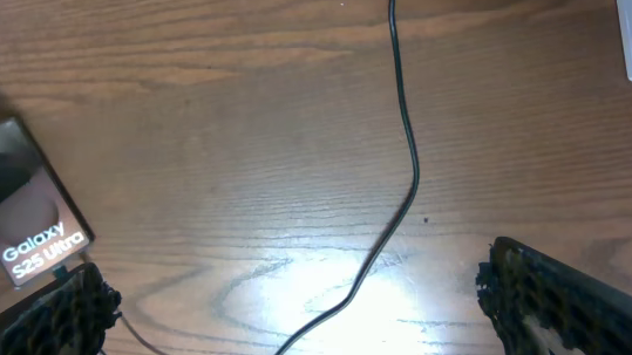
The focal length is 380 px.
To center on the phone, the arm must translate left.
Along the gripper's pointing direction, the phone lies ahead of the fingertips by 23.5 cm.
